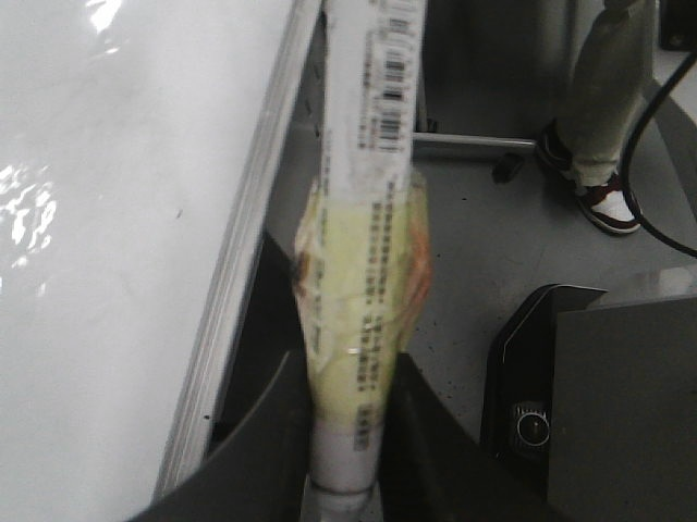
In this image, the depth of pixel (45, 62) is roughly 9.5in.
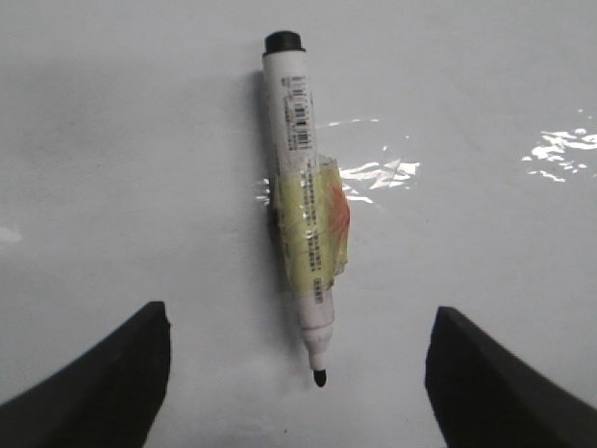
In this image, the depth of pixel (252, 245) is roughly 7.7in.
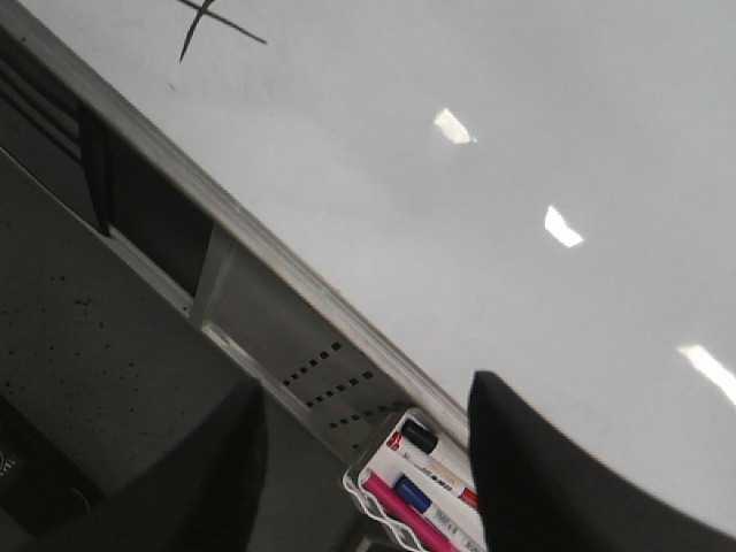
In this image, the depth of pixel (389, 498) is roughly 18.4in.
